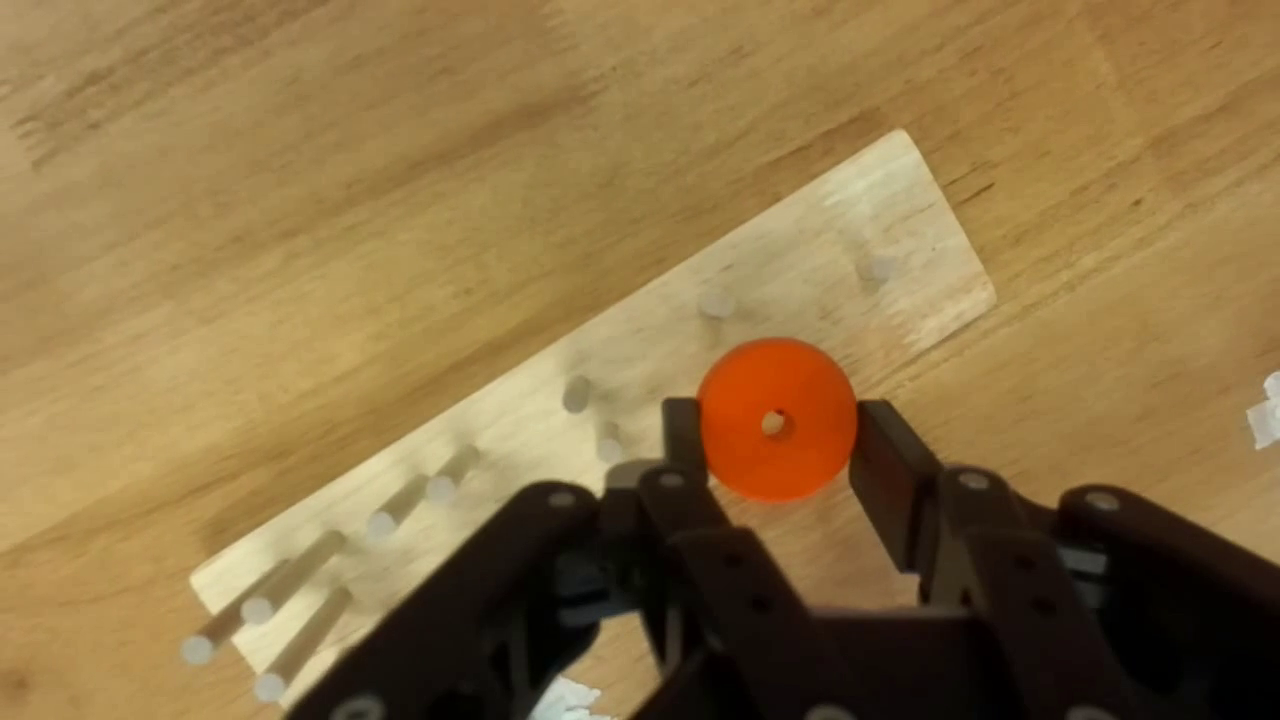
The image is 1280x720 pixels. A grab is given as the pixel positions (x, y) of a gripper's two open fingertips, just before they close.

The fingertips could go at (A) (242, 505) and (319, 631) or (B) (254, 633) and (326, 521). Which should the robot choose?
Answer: B

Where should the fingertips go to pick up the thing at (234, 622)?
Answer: [[174, 619], [394, 531]]

